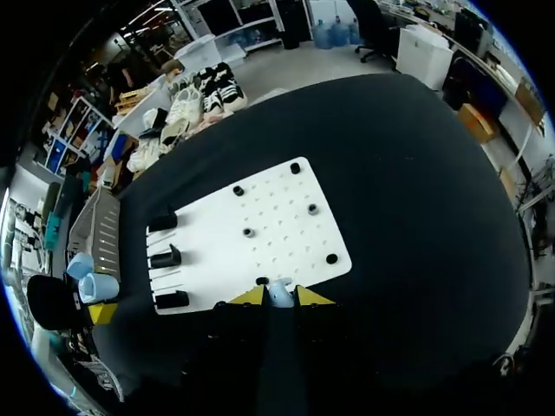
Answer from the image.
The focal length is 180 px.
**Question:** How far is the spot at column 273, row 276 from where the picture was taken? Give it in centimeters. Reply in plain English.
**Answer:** In this image, the depth of the spot at column 273, row 276 is roughly 19.9 cm.

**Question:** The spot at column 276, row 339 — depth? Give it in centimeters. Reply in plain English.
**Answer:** The spot at column 276, row 339 is at a depth of 18.3 cm.

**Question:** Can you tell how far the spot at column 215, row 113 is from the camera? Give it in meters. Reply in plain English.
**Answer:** The depth of the spot at column 215, row 113 is 0.658 m.

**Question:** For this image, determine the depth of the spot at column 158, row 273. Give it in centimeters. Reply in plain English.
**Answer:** The spot at column 158, row 273 lies at roughly 23.5 cm from the camera.

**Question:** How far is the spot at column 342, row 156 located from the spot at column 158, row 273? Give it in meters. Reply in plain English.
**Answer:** The distance of the spot at column 342, row 156 from the spot at column 158, row 273 is about 0.332 m.

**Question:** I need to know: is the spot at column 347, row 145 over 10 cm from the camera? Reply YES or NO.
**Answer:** YES

